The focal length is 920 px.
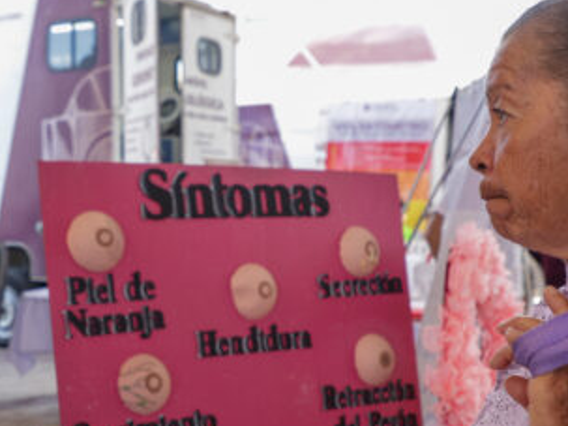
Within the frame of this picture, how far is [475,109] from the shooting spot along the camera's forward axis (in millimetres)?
2952

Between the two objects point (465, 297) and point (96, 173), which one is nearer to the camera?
point (96, 173)

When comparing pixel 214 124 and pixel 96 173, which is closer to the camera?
pixel 96 173

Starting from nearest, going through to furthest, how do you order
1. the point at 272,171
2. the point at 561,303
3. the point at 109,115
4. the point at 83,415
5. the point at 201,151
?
the point at 561,303, the point at 83,415, the point at 272,171, the point at 109,115, the point at 201,151

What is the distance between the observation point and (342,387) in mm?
2232

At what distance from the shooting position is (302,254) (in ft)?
7.34

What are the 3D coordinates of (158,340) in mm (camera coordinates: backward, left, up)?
(-1946, 271, -274)

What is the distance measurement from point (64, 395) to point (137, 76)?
3631 mm

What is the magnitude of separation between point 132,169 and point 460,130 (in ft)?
4.78

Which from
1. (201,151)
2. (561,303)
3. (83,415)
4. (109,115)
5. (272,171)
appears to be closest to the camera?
(561,303)

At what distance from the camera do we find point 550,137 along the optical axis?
1077 millimetres

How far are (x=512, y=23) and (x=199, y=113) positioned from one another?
629 cm

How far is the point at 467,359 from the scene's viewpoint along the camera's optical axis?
2404 mm

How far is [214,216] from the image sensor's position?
2.11 metres

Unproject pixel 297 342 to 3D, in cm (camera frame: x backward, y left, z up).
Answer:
(-217, -3, -31)

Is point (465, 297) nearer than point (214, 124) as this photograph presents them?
Yes

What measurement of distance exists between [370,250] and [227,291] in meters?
0.45

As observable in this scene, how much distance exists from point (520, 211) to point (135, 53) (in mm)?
4397

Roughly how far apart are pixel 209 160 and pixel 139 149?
194cm

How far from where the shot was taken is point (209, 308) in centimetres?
205

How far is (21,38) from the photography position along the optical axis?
6.85 metres

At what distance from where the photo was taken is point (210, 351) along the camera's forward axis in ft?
6.65

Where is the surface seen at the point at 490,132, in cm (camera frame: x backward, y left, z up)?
(-117, -25, 9)
